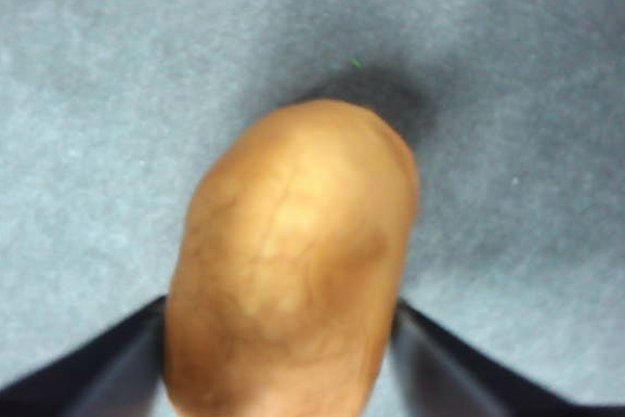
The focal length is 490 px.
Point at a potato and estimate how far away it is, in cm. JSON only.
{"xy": [298, 222], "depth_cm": 9.3}
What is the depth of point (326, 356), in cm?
9.5
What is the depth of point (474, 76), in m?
0.134
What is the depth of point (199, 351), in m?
0.098
